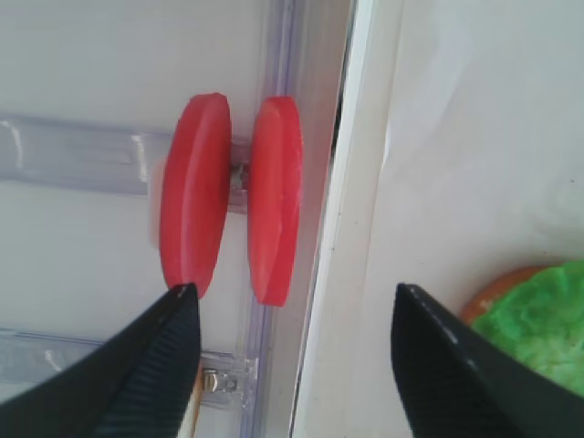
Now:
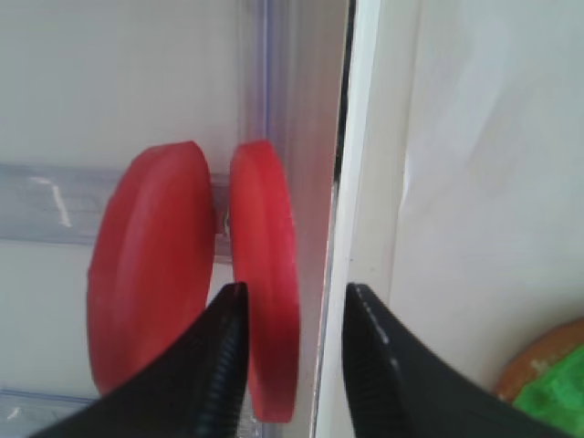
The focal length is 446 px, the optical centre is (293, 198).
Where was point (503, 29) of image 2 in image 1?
[462, 31]
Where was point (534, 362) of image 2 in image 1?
[483, 302]
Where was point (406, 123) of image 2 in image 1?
[388, 100]
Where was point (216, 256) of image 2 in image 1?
[229, 206]
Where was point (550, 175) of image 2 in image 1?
[496, 147]
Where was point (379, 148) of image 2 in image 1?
[366, 120]
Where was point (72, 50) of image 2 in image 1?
[127, 28]
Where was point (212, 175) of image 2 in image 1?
[232, 135]
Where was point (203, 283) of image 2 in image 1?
[222, 220]
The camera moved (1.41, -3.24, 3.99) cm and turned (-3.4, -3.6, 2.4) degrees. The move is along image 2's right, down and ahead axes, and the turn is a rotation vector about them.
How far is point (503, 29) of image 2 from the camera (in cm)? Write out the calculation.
Same point in image 1: (462, 31)
Lens distortion: small
Corrected for the turn = (462, 31) rotated by (3.4, 3.6, -2.4) degrees = (492, -13)
Parallax in y = -13 - 29 = -42 px
Pixels from centre = -13 - 198 = -211 px
Depth = (focal length × move down - pixels from centre × move ahead) / parallax = (446 × (-3.24) - (-211) × 3.99) / (-42) = (-1445.04 - (-841.89)) / (-42) = -603.15 / (-42) = 14.4 cm
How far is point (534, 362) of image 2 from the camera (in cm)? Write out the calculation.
Same point in image 1: (483, 302)
Lens distortion: small
Corrected for the turn = (483, 302) rotated by (3.4, 3.6, -2.4) degrees = (518, 268)
Parallax in y = 268 - 362 = -94 px
Pixels from centre = 268 - 198 = 70 px
Depth = (focal length × move down - pixels from centre × move ahead) / parallax = (446 × (-3.24) - 70 × 3.99) / (-94) = (-1445.04 - 279.3) / (-94) = -1724.34 / (-94) = 18.3 cm
